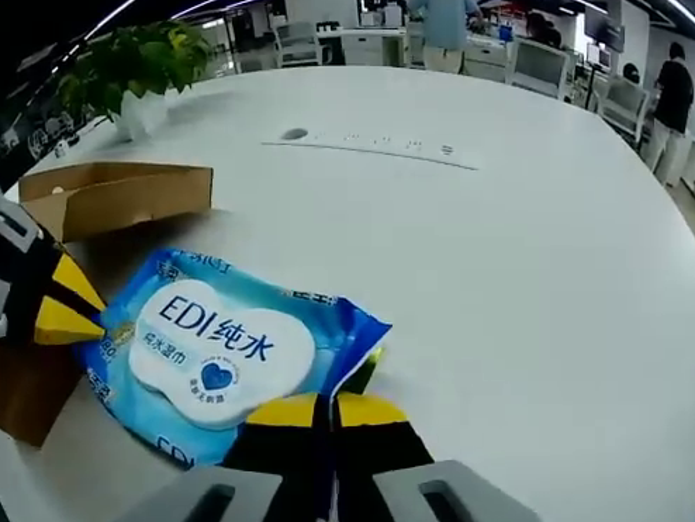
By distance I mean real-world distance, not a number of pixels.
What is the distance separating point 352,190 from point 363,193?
12 millimetres

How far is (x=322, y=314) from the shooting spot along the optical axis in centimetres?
15.2

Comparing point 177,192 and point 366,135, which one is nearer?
point 177,192

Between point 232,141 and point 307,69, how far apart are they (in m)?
0.562

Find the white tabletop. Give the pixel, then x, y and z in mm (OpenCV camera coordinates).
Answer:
(536,269), at (155, 6, 207)

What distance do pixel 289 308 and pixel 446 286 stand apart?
0.370 ft

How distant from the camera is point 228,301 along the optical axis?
0.158 m

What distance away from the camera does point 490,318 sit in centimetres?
18.2

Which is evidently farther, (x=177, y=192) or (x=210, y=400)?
(x=177, y=192)

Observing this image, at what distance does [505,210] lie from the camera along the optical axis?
25.9cm

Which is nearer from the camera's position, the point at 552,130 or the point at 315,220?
the point at 315,220

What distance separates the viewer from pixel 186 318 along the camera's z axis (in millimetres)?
145

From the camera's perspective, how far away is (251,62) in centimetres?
428.3

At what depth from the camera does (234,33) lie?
172.69 inches

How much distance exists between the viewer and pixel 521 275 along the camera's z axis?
20.5 cm

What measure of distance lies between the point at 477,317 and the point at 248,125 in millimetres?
459

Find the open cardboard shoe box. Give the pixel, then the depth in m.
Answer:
[107, 199], 0.151 m

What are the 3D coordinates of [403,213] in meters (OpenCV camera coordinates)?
(0.050, -0.043, 0.260)

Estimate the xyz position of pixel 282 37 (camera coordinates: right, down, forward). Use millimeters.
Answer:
(-653, -2414, 2470)

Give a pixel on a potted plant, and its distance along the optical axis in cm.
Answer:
[135,65], 39.4 cm
